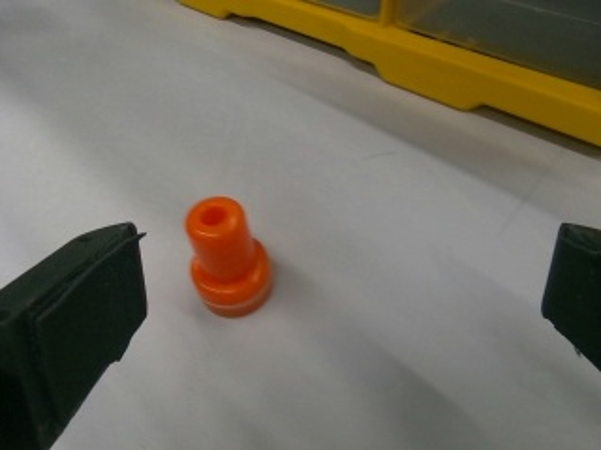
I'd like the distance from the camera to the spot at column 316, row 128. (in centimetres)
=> ~20.5 centimetres
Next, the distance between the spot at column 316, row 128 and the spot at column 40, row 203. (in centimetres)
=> ~12.9 centimetres
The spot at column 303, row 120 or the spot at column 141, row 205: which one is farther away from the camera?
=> The spot at column 303, row 120
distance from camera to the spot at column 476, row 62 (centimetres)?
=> ~19.0 centimetres
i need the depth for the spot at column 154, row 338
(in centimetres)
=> ~13.2 centimetres
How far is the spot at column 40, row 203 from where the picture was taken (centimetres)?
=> ~17.5 centimetres
